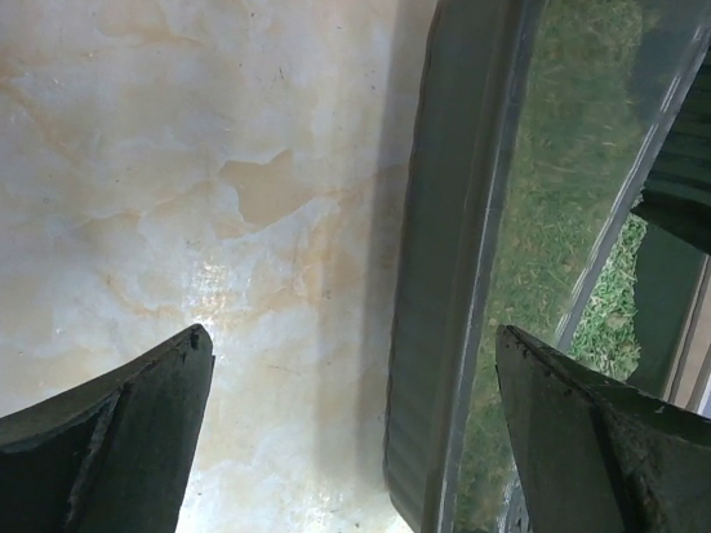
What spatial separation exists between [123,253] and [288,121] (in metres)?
0.079

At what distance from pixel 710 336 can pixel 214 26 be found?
1.200ft

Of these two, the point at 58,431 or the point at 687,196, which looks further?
the point at 687,196

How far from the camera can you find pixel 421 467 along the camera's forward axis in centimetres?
25.1

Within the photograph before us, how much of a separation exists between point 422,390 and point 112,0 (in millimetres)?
199

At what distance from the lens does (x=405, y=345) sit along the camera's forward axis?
256 mm

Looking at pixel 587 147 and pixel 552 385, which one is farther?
pixel 587 147

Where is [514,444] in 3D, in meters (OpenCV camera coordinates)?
(0.042, 0.047, 0.131)

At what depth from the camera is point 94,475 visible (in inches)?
3.19

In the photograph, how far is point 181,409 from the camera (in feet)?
0.399

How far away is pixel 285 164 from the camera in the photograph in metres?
0.203

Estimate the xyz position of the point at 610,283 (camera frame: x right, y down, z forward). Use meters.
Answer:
(0.185, 0.012, 0.365)

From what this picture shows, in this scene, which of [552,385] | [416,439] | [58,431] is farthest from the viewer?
[416,439]

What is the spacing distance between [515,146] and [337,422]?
6.42 inches

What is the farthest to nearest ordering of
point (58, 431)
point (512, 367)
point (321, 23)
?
point (321, 23), point (512, 367), point (58, 431)

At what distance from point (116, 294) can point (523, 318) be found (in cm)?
15.0

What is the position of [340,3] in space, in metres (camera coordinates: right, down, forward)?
(-0.006, -0.103, 0.198)

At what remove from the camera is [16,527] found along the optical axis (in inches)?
2.46

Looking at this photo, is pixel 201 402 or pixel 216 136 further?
pixel 216 136

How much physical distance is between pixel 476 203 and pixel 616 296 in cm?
24.7

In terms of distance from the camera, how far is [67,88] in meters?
0.150

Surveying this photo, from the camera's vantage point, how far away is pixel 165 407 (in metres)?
0.112

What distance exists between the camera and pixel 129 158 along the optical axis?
0.546ft
